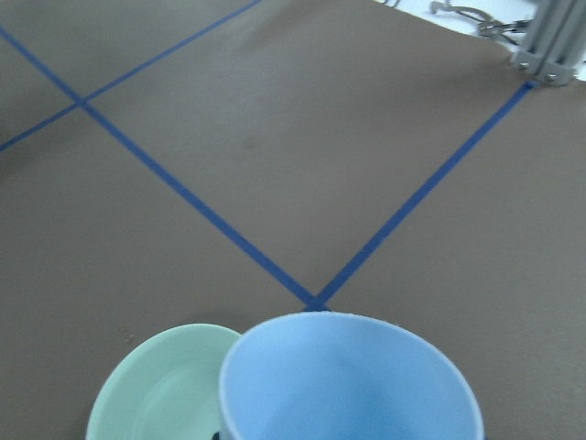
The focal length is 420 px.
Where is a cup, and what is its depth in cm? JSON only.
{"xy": [320, 375], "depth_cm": 18.4}
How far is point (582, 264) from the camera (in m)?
0.361
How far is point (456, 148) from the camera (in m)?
0.458
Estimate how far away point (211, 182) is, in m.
0.450
